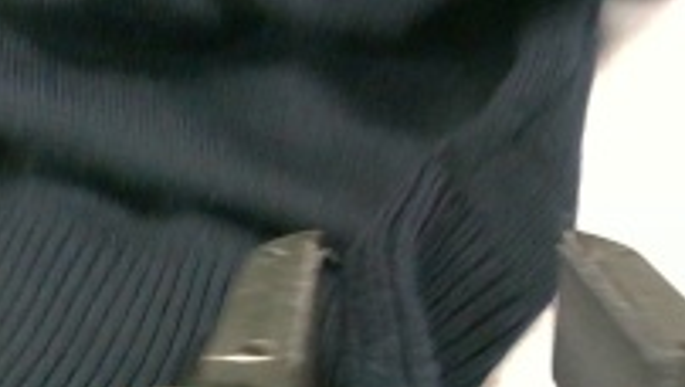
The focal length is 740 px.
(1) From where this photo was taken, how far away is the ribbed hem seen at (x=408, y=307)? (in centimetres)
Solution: approximately 11.1 cm
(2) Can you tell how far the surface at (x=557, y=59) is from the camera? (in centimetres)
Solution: approximately 16.2 cm
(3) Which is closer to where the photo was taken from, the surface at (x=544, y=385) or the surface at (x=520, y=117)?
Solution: the surface at (x=544, y=385)
